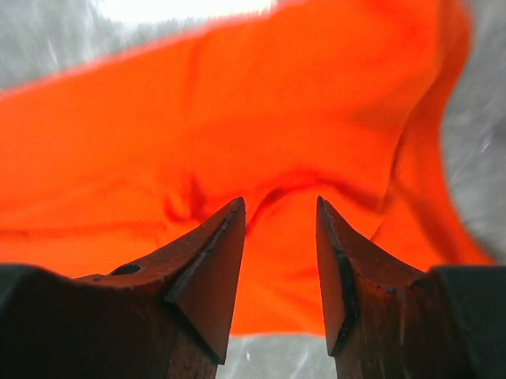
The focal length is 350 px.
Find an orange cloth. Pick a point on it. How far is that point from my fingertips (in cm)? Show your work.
Where the fingertips would meet: at (279, 207), depth: about 14.9 cm
Orange cloth: at (301, 103), depth: about 21.7 cm
Ahead = object depth - fingertip depth = 21.7 - 14.9 = 6.8 cm
Right of the fingertips: about 1.1 cm
Down from the fingertips: about -5.6 cm
Total distance = sqrt(ahead^2 + right^2 + down^2) = sqrt(6.8^2 + 1.1^2 + (-5.6)^2) = 8.9 cm
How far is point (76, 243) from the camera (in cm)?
28.8
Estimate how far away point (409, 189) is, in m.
0.224
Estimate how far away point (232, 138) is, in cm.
23.2
